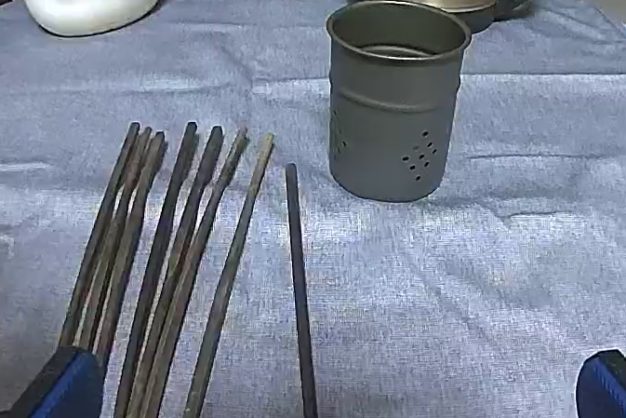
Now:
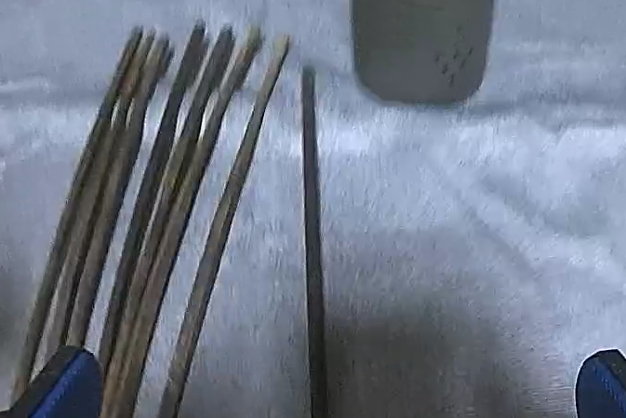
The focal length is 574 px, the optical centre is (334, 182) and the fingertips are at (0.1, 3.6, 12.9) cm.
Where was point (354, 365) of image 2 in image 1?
[341, 416]
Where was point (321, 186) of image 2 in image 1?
[306, 268]
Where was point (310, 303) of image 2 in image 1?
[301, 366]
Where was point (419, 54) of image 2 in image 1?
[389, 155]
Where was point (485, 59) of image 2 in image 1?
[445, 158]
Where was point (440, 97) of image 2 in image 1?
[406, 193]
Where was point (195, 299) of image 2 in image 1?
[201, 363]
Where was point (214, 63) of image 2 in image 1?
[206, 160]
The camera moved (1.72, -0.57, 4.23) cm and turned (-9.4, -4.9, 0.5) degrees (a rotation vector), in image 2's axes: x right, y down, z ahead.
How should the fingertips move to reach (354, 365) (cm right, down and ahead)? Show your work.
Match in image 1: (341, 416)
Lens distortion: too large to triangulate
Estimated depth: about 20.7 cm
Right of the camera: about 0.8 cm
Down from the camera: about 6.8 cm
From the fingertips = (right, down, depth) - fingertips = (0.8, 6.8, 20.7) - (0.1, 3.6, 12.9) = (0.7, 3.2, 7.8) cm
Between the fingers? no
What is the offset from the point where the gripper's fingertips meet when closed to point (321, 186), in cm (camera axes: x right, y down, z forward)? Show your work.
Match in image 1: (306, 268)
Lens distortion: small
With the camera's turn undone = (306, 268) rotated by (9.4, 4.9, -0.5) degrees = (356, 173)
Shift in x = 356 - 321 = 35 px
Pixels from centre = 356 - 334 = 22 px
Depth = (focal length * move right - pixels from centre * move ahead) / shift = (574 * 1.72 - 22 * 4.23) / 35 = (987.28 - 93.06) / 35 = 894.22 / 35 = 25.5 cm
Right of the camera = (x - centre x) * depth / focal length = (321 - 334) * 25.5 / 574 = -0.6 cm
Down from the camera = (y - centre y) * depth / focal length = (186 - 182) * 25.5 / 574 = 0.2 cm
From the fingertips = (right, down, depth) - fingertips = (-0.6, 0.2, 25.5) - (0.1, 3.6, 12.9) = (-0.7, -3.4, 12.6) cm
Between the fingers? no
